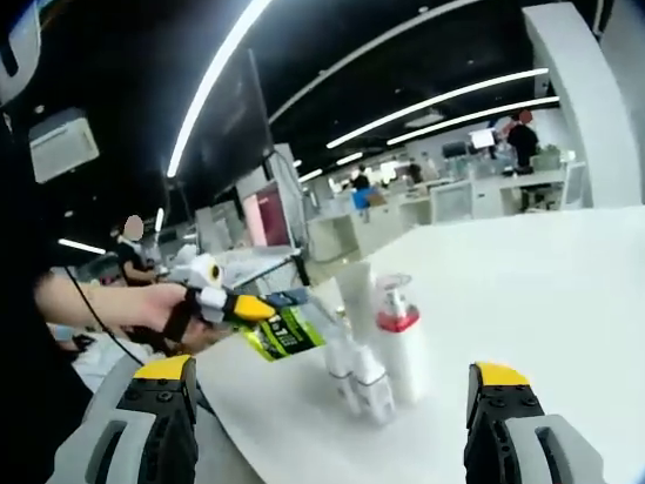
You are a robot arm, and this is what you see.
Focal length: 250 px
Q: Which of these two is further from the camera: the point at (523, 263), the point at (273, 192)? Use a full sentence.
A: In terms of distance to the camera, between the point at (523, 263) and the point at (273, 192) the larger belongs to the point at (273, 192).
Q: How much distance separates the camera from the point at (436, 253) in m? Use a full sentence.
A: The range from the camera to the point at (436, 253) is 0.750 meters.
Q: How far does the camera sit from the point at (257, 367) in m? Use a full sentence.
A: The photo places the point at (257, 367) at a depth of 0.426 meters.
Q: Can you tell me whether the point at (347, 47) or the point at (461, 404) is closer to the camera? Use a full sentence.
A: When the point at (347, 47) and the point at (461, 404) are compared by distance to the camera, the closer is the point at (461, 404).
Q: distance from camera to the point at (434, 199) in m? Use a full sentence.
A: Relative to the camera, the point at (434, 199) sits at a depth of 1.710 meters.
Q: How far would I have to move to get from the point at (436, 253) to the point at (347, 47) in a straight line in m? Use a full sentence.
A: Measured point to point, the point at (436, 253) and the point at (347, 47) are 2.987 meters apart.
